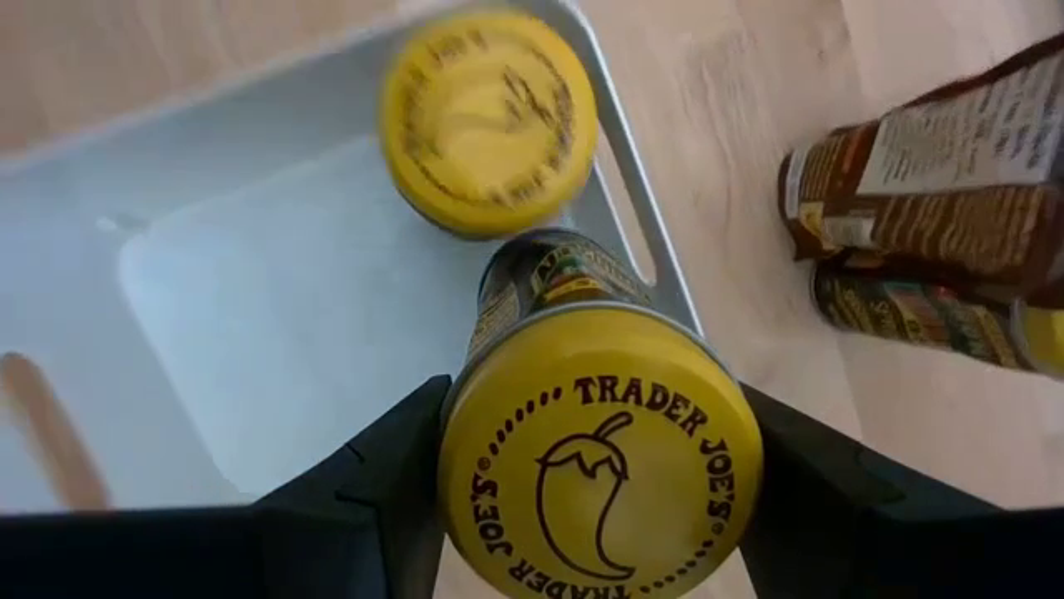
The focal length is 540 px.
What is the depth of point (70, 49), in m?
0.200
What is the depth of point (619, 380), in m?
0.071
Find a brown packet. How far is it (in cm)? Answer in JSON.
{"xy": [928, 183], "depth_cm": 17.9}
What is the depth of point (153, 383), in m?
0.216
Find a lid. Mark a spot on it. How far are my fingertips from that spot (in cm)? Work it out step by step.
Where the fingertips would meet: at (587, 395), depth ≈ 10.9 cm
Lid: at (489, 122), depth ≈ 11.5 cm
Ahead = object depth - fingertip depth = 11.5 - 10.9 = 0.6 cm
Right of the fingertips ≈ -2.0 cm
Down from the fingertips ≈ -5.7 cm
Straight-line distance = √(ahead² + right² + down²) = √(0.6² + (-2.0)² + (-5.7)²) = 6.1 cm
